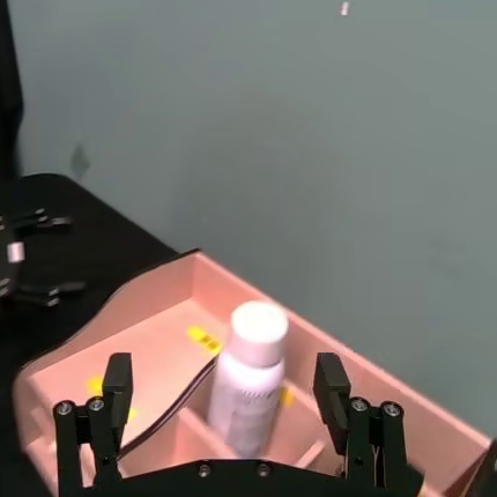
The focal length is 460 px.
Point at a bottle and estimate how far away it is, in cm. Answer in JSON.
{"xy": [250, 364], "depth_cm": 27.4}
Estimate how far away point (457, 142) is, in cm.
38.5
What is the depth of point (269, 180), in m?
0.545
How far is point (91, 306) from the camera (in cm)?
56.4
